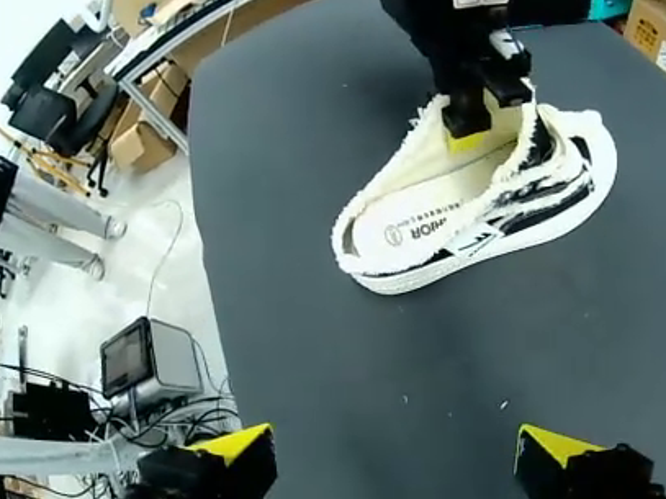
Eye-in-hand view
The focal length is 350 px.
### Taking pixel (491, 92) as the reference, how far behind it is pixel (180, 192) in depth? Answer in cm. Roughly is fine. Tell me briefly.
Roughly 153 cm.

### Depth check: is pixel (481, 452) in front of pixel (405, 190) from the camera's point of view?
yep

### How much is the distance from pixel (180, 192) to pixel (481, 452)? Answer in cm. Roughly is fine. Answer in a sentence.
It comes to 178 cm.

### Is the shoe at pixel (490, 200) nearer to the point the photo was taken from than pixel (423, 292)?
yep

